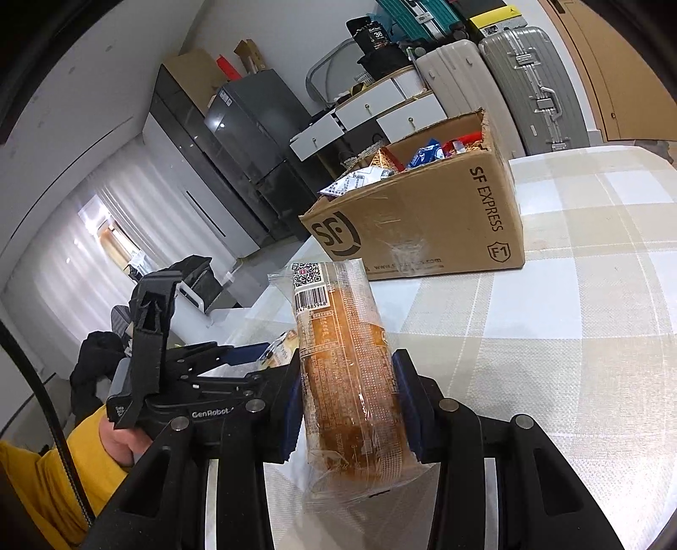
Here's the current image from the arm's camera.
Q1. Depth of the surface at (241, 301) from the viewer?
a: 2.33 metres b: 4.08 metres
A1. a

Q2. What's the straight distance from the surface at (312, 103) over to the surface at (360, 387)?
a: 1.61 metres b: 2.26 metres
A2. b

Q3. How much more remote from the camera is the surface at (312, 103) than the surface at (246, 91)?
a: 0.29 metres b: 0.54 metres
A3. a

